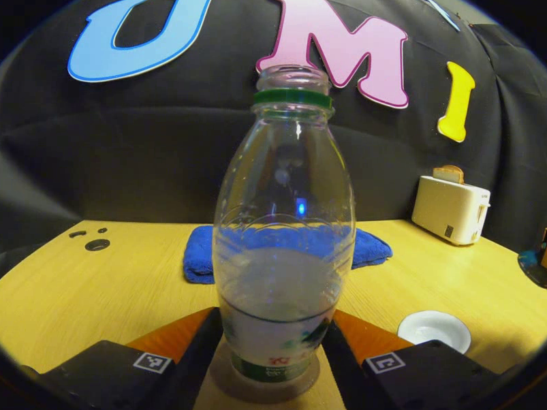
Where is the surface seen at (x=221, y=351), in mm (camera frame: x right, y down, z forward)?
(-47, 153, 156)

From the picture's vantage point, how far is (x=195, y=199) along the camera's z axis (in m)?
0.41

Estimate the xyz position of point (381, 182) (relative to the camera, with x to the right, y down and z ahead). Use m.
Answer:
(0.253, -0.062, 0.474)

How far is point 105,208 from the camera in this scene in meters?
0.38

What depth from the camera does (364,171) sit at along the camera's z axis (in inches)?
17.70

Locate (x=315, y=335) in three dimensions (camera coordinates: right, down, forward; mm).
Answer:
(21, 73, 90)

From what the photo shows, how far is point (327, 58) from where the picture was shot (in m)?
0.31

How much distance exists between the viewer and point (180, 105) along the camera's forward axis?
1.011 ft

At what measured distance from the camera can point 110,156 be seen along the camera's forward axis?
318 millimetres

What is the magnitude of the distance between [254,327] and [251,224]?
0.05 meters

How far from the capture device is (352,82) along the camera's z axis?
0.35 m

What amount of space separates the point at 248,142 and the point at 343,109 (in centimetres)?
37.5

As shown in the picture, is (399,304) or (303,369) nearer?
(303,369)

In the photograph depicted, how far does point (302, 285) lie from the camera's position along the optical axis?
0.250 feet

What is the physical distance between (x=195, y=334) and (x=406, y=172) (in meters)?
0.56

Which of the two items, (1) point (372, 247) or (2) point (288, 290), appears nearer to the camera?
(2) point (288, 290)

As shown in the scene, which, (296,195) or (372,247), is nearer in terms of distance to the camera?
(296,195)

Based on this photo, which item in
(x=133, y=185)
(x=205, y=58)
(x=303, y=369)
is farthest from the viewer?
(x=133, y=185)

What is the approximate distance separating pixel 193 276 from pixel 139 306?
0.288ft

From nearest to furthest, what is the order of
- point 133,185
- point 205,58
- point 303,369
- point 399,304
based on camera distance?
point 303,369 → point 399,304 → point 205,58 → point 133,185

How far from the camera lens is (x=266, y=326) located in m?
0.08

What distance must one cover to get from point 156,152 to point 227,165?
133 millimetres

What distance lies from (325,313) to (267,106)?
10.0 cm
